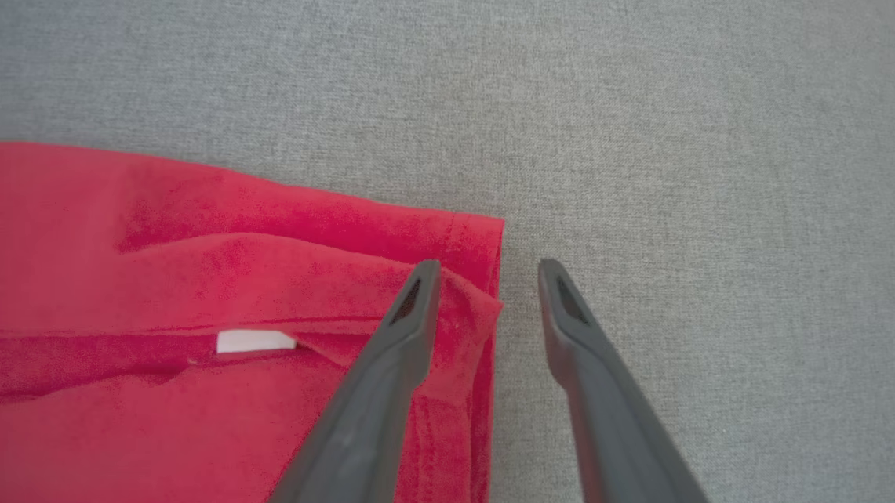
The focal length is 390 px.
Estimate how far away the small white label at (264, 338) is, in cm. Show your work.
Actual size ≈ 2.5 cm
Endpoints: (217, 342), (291, 337)
Size in pixels = √((291 - 217)² + (342 - 337)²) = 74 px
Depth = focal length × actual size / size in pixels = 390 × 2.5 / 74 = 13.2 cm
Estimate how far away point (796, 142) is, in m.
0.184
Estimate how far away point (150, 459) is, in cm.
11.6
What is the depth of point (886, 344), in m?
0.169
